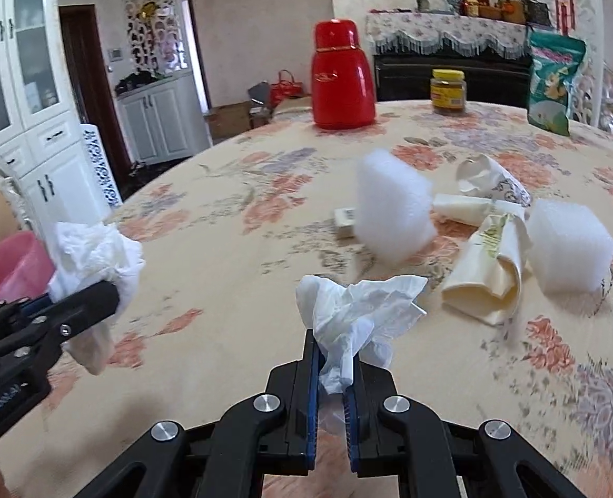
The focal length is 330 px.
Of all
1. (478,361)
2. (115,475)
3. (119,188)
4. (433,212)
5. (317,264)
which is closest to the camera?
(115,475)

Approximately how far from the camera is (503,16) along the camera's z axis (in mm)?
1645

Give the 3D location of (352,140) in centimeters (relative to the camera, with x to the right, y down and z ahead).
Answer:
(8.0, -19.6, 55.8)

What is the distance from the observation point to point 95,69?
7.753 feet

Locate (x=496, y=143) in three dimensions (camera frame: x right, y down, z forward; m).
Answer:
(0.341, -0.196, 0.494)

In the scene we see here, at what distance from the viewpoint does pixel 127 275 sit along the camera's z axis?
0.149 m

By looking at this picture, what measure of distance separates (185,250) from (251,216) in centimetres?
8.6

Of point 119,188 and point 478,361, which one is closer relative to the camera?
point 478,361

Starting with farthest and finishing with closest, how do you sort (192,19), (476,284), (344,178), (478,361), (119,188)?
(192,19) > (119,188) > (344,178) > (476,284) > (478,361)

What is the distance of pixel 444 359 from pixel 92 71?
11.946ft

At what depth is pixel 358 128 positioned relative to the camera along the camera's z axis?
0.622m

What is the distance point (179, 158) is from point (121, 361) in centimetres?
331.6

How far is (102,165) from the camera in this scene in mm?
1878

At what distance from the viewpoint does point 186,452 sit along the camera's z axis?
0.062 m

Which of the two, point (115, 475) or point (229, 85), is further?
point (229, 85)

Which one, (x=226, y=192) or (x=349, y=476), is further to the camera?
(x=226, y=192)

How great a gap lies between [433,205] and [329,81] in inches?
16.59

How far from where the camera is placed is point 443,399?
0.156m

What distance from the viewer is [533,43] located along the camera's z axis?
51.9cm

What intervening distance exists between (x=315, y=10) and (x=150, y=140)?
240.6cm

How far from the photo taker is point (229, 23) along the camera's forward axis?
10.914 ft

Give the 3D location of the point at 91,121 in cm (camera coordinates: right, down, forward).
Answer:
(-213.9, -127.4, 252.3)

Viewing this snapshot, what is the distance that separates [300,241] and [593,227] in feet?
0.859
